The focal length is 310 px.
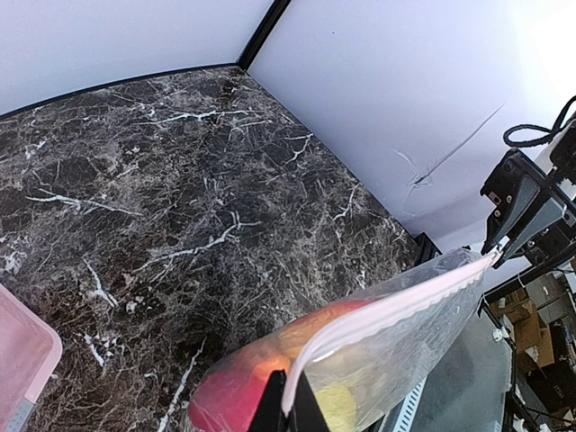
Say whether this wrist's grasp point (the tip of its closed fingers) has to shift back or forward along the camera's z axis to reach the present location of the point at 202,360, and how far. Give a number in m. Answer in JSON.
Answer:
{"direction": "forward", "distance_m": 0.243}

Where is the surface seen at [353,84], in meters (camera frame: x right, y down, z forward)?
(0.188, -0.343, 0.731)

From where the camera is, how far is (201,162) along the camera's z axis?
51.5 cm

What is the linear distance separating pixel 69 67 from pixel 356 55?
2.123ft

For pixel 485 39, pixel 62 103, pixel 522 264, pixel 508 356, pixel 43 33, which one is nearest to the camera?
pixel 43 33

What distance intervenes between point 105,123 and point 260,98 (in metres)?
0.41

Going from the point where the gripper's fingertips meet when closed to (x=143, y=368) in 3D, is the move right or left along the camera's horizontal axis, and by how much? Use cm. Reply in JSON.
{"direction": "left", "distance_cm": 15.5}

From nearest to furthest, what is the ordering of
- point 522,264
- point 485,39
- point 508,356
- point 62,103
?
point 62,103, point 485,39, point 522,264, point 508,356

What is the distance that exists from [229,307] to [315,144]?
19.44 inches

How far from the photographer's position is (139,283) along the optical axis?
1.138 ft

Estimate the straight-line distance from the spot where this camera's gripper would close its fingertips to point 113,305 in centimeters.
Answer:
30.0

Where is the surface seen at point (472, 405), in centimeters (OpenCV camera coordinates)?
(44.1, 43.2, 52.4)

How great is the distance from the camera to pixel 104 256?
340 mm

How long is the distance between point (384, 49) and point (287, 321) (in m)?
0.65

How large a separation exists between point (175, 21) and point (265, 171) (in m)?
0.37

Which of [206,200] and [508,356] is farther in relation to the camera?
[508,356]

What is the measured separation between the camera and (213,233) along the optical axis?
44.9 centimetres

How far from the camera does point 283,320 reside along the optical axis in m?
0.43

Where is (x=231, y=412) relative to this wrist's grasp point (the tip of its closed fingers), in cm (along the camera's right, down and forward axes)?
(-3.7, 8.4, 9.5)

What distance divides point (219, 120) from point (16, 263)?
1.520 ft

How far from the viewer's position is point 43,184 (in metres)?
0.34

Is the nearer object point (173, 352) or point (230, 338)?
point (173, 352)

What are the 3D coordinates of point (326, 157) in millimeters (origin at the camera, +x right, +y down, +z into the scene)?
(113, -146, 745)

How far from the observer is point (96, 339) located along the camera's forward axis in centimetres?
28.1

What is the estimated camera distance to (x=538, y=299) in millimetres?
2614

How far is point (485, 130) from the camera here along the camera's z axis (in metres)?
0.60
